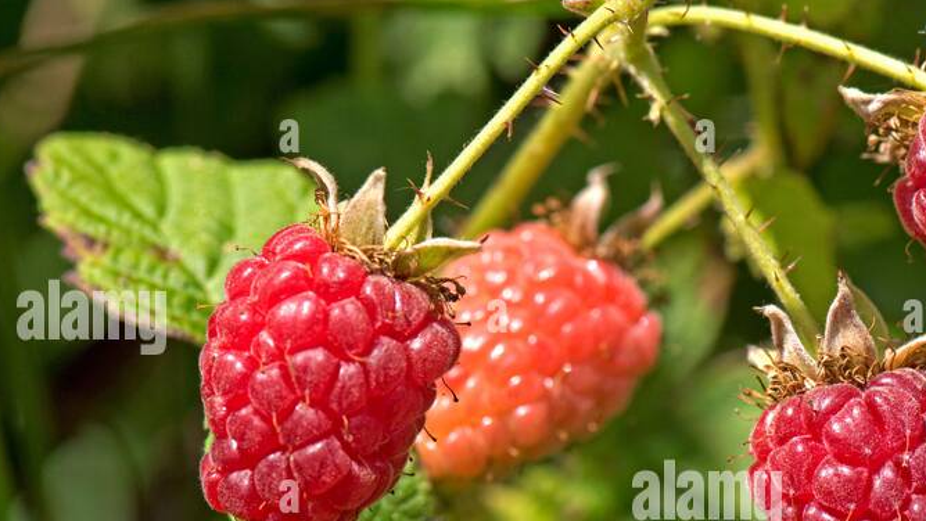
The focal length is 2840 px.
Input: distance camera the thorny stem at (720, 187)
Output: It's roughly 26.5cm from the lens.
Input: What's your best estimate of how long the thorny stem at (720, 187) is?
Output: Somewhere around 3.2cm.
